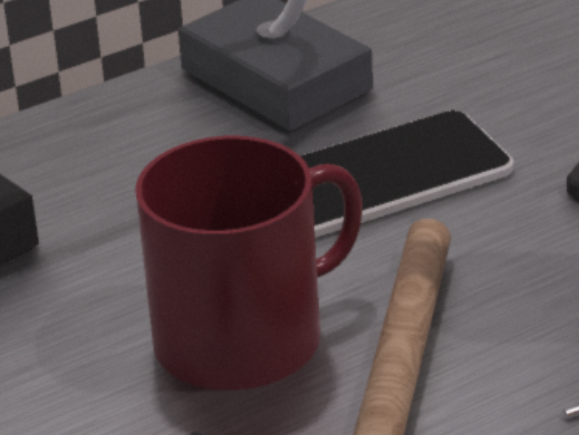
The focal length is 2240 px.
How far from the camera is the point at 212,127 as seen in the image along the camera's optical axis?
138.9 cm

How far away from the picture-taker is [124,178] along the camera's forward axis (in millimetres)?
1348

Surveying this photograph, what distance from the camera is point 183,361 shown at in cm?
117.7

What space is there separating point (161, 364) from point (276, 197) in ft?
0.354

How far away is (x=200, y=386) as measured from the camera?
1181 mm

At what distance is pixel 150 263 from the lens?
1.159 metres

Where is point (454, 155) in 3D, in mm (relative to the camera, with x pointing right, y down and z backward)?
(98, -37, -1334)

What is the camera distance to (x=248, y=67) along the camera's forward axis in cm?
138.5

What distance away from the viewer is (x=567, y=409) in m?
1.141

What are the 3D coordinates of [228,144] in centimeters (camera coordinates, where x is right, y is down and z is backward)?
(-3.2, -3.9, -119.4)

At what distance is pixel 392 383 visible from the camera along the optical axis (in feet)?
3.724

